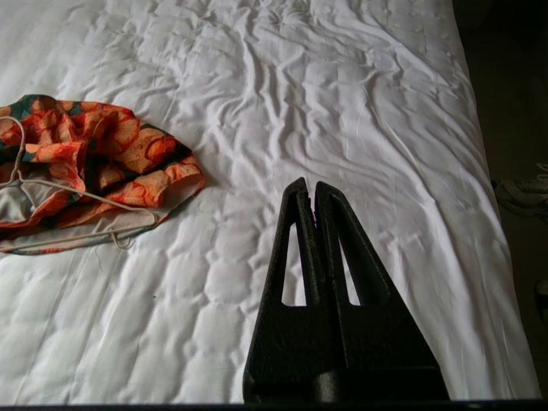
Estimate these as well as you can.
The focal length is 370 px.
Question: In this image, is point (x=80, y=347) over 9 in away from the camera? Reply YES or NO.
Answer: YES

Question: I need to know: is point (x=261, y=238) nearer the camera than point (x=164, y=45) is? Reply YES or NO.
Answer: YES

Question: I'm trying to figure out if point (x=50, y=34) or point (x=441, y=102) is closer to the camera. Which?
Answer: point (x=441, y=102)

